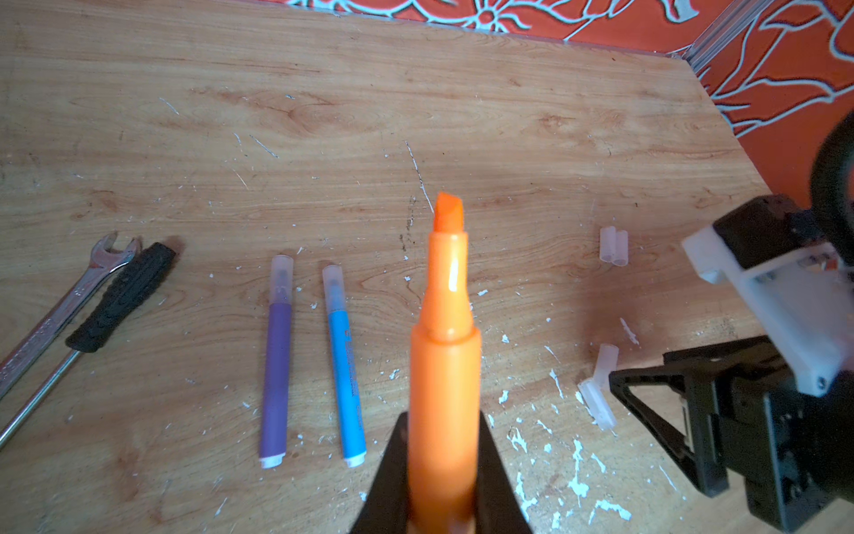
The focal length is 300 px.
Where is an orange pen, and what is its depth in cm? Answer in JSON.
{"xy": [446, 336], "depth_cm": 5.9}
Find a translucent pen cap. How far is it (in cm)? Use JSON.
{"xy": [283, 262], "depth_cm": 23.9}
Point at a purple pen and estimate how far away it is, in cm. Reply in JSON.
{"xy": [277, 371], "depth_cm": 20.8}
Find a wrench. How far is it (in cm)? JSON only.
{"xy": [105, 260], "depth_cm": 21.3}
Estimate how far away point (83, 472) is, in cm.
17.5
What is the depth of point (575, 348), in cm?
28.3
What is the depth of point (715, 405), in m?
0.157
